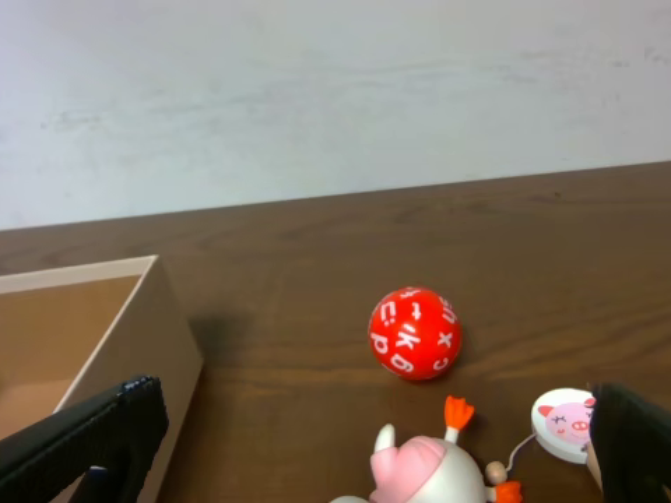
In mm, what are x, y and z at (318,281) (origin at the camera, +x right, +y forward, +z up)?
(-16, 447, -29)

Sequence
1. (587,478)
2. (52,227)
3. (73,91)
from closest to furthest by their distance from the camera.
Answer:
(587,478)
(73,91)
(52,227)

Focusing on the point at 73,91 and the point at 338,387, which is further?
the point at 73,91

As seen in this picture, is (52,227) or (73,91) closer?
(73,91)

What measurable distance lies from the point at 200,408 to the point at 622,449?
0.30m

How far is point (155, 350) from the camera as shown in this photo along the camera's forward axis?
0.30 metres

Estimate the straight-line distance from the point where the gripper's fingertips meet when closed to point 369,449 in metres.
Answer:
0.20

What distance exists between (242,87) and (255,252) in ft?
0.68

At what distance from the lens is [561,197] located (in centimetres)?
51.1

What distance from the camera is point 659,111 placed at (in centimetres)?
52.1

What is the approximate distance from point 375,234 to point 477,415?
0.859 feet

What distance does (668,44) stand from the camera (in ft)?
1.59

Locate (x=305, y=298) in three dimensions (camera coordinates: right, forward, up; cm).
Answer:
(-2.7, 42.7, -4.3)

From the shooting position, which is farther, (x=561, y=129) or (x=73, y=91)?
(x=73, y=91)

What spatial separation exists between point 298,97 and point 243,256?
20.8cm

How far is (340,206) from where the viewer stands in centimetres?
58.6

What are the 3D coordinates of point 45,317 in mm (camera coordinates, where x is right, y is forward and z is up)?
(-208, 342, -48)

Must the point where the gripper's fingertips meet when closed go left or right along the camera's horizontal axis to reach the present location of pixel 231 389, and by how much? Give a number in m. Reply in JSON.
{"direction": "left", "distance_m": 0.084}

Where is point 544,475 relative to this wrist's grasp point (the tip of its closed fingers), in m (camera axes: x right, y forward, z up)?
(0.108, 0.145, -0.089)

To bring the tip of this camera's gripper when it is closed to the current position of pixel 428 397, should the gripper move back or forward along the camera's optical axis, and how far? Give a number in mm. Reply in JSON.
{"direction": "forward", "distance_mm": 207}

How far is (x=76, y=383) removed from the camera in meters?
0.23

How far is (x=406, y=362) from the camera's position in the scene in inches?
11.25

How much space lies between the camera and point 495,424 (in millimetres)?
275

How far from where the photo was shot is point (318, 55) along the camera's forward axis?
532mm

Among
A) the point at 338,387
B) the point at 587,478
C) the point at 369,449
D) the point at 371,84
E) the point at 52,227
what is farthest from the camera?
the point at 52,227

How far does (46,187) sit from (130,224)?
131 millimetres

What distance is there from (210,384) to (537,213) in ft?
1.23
